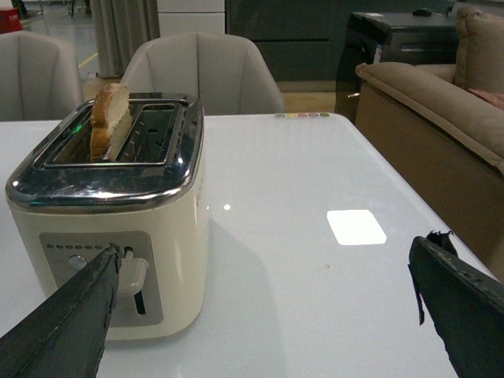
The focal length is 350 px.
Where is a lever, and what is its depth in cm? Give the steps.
Position in the image: (132, 273)
Opposite edges: (129, 296), (136, 258)
Span in the image = sqrt((136 - 129)^2 + (296 - 258)^2) = 39 px
Actual span: about 2.8 cm
Depth = focal length * actual span / span in the image = 350 * 2.8 / 39 = 25.1 cm
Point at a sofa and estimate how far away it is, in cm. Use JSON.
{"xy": [434, 113], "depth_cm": 118.2}
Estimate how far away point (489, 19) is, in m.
1.47
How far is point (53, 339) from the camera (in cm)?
6.8
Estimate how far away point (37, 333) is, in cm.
6.7
